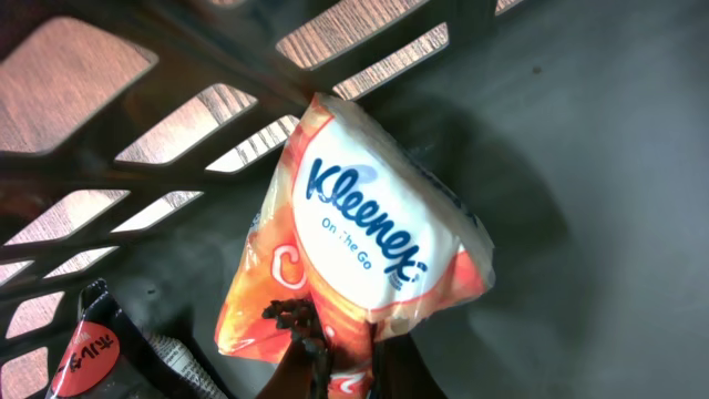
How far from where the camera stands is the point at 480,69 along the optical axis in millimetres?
93

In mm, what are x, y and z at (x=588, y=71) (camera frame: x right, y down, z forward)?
(58, -32, 88)

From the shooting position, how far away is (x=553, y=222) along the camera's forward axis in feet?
0.310

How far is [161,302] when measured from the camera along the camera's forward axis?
0.407 ft

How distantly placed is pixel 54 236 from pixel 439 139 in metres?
0.096

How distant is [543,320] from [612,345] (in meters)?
0.018

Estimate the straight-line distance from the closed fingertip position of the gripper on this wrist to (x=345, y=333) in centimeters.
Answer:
2.5

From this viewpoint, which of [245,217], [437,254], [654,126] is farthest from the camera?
[245,217]

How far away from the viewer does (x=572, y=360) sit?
0.097 metres

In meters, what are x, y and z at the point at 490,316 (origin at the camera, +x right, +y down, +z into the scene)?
(0.038, 0.033, 0.101)

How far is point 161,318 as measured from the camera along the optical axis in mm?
126

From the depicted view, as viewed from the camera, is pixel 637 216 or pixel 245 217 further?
pixel 245 217

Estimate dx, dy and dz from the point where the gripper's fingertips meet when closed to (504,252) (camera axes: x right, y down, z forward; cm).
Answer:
(4.2, -1.9, 0.3)

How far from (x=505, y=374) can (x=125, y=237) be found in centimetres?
11.5

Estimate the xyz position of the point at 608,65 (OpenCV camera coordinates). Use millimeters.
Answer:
(62, -33, 87)

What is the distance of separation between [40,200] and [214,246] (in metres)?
0.059

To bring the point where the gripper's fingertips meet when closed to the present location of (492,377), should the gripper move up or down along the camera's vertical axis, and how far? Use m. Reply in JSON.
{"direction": "down", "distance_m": 0.018}

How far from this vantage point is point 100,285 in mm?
103

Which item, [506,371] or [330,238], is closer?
[330,238]

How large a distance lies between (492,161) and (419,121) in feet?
0.074

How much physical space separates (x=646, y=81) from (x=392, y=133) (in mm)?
63

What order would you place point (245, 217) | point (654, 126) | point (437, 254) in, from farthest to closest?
point (245, 217) > point (654, 126) > point (437, 254)

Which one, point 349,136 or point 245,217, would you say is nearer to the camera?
point 349,136

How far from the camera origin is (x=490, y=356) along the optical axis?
103 mm

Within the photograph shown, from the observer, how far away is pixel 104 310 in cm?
9.9

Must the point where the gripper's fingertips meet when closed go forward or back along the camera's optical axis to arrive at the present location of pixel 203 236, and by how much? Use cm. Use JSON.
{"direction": "forward", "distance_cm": 2.1}

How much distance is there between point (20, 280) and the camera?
3.63 inches
